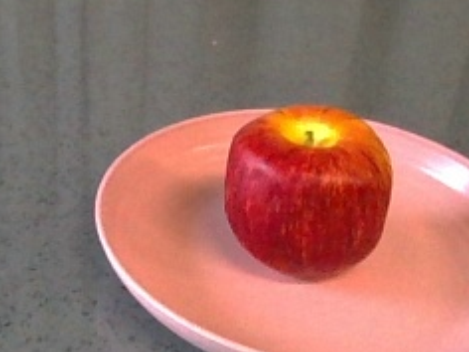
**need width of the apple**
65 mm.

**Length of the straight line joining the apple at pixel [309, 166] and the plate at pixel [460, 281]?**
92 mm.

